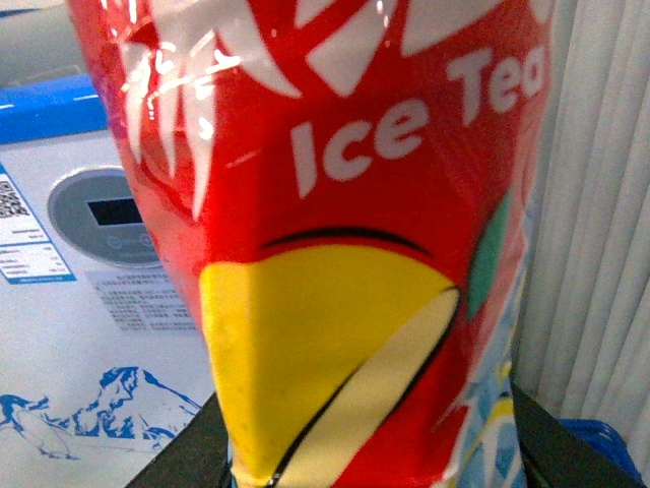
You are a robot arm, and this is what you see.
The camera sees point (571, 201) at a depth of 20.1 inches.
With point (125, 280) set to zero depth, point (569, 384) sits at 12.6 inches.
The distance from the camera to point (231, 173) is 2.1 inches.
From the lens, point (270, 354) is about 2.3 inches away.
